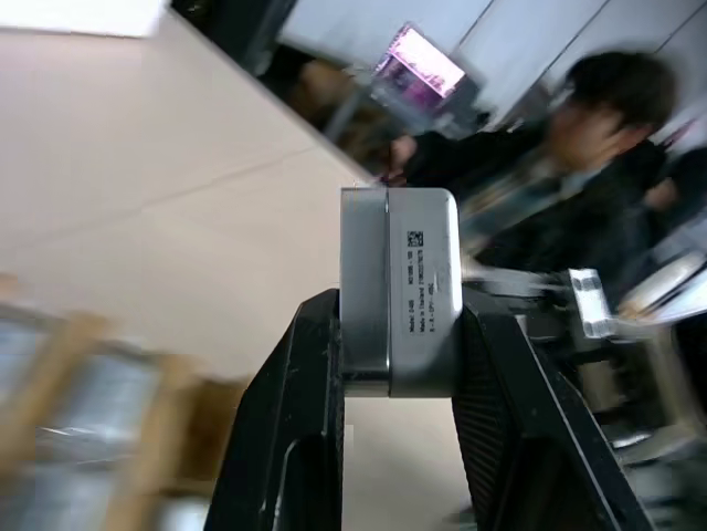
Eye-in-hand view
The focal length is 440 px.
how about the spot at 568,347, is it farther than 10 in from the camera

nope

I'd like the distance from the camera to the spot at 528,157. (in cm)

95.5 cm from the camera.

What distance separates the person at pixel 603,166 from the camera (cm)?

That's 91.4 cm.

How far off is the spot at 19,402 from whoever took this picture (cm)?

Somewhere near 15.2 cm.

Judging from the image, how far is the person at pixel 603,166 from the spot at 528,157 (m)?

Roughly 0.152 m in a straight line.

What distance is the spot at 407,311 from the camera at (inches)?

3.2 in.

